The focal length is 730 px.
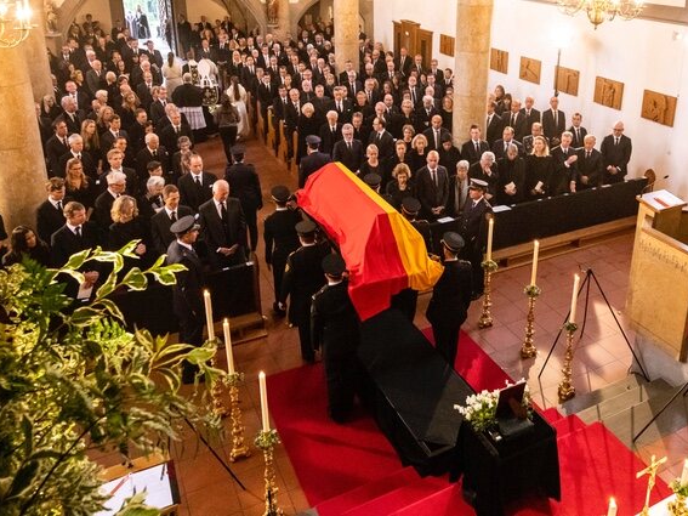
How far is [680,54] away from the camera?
10775 mm

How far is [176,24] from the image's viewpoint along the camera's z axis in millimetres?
24227

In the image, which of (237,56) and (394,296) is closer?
(394,296)

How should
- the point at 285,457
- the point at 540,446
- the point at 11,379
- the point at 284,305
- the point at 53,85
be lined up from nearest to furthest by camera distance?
the point at 11,379, the point at 540,446, the point at 285,457, the point at 284,305, the point at 53,85

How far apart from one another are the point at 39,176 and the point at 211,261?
7.33ft

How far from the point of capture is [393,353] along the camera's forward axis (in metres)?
6.36

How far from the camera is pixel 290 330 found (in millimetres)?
7695

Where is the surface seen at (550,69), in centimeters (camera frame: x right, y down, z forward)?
(386, -352, 1378)

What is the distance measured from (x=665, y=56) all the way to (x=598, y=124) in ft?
6.22

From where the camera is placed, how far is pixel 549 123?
40.4 feet

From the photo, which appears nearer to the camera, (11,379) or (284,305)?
(11,379)

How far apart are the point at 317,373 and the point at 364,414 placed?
770mm

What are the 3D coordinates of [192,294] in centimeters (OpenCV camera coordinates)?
(-134, 32, 645)

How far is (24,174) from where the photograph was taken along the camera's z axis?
25.8ft

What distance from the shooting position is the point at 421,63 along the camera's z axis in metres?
17.4

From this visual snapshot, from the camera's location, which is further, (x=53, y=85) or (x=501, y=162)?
(x=53, y=85)

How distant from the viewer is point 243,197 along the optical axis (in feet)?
30.0

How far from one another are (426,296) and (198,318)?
9.63ft

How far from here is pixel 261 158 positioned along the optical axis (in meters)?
13.5

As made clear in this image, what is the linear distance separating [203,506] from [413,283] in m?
2.54

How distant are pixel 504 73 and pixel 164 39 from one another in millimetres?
16422

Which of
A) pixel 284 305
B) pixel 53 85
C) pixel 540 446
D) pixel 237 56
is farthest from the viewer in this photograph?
pixel 237 56

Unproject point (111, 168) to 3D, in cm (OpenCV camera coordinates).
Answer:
(-295, -114, 923)
